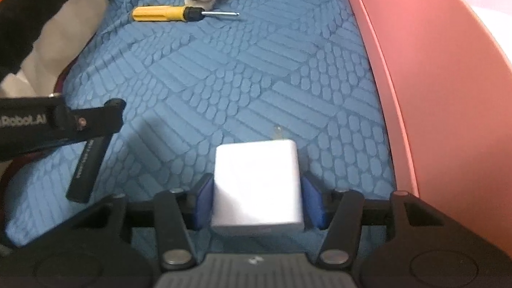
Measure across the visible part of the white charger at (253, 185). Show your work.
Actual size: about 4.6 cm
Opposite edges: (250, 142), (258, 234)
Apparent size = sqrt((258 - 250)^2 + (234 - 142)^2) = 92 px
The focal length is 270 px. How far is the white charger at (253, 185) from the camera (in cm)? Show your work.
Depth = focal length * actual size / apparent size = 270 * 4.6 / 92 = 13.5 cm
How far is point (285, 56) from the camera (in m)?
0.268
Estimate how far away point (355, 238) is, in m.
0.063
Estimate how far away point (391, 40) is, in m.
0.174
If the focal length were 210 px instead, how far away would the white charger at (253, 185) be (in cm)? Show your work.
Depth = focal length * actual size / apparent size = 210 * 4.6 / 92 = 10.5 cm
